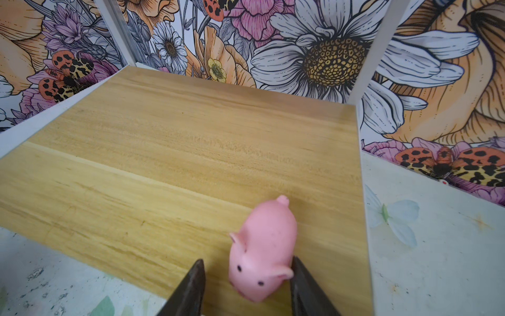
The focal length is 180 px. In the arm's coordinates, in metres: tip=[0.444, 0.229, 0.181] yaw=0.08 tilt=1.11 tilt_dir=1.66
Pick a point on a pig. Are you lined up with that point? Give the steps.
Pig: pixel (263, 246)
Spot straight below the gripper: (245, 268)
Error right in the image ≈ 0.009 m
Error up in the image ≈ 0.006 m
Image right, in the arm's axes = (cos(yaw), sin(yaw)) = (cos(0.08), sin(0.08)) = (0.997, 0.080)
Image up, in the arm's axes = (-sin(yaw), cos(yaw)) = (-0.080, 0.997)
Move = error right * image right + error up * image up = 0.009 * (0.997, 0.080) + 0.006 * (-0.080, 0.997) = (0.008, 0.007) m
Goal = tip + move = (0.444, 0.229) + (0.008, 0.007) = (0.452, 0.236) m
Distance to move = sqrt(0.008^2 + 0.007^2) = 0.011 m
Lined up (within 0.02 m)? 0.011 < 0.02, so yes
